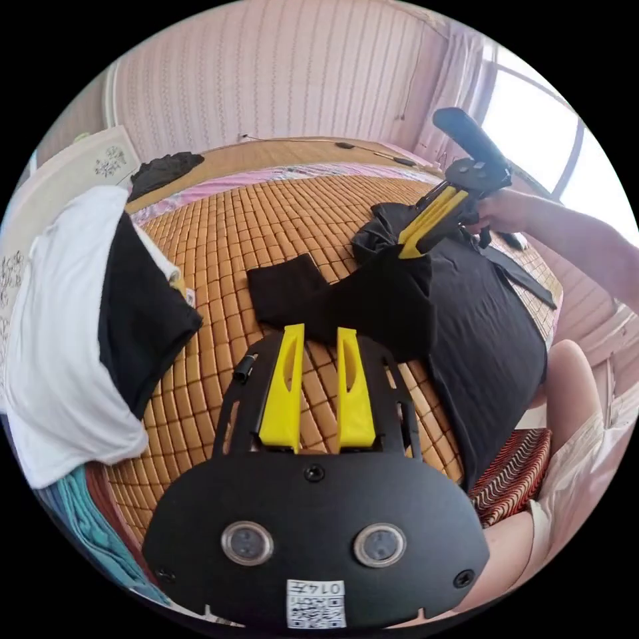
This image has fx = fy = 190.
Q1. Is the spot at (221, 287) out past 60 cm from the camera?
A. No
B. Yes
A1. A. No

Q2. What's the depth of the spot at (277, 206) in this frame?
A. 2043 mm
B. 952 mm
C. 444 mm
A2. C. 444 mm

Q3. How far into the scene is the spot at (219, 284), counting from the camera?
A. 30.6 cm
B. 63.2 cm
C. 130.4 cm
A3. A. 30.6 cm

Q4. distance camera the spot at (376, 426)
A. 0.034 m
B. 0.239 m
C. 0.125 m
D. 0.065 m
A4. D. 0.065 m

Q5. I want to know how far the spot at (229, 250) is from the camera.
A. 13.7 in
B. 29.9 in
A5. A. 13.7 in

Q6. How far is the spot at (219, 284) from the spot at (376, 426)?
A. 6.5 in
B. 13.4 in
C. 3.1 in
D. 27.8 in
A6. B. 13.4 in

